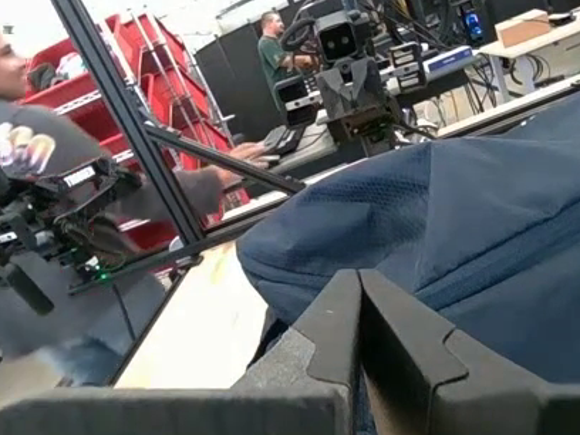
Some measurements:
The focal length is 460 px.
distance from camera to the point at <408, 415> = 6.8 cm
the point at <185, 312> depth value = 63.2 cm
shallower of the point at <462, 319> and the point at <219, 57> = the point at <462, 319>
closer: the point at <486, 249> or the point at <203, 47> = the point at <486, 249>
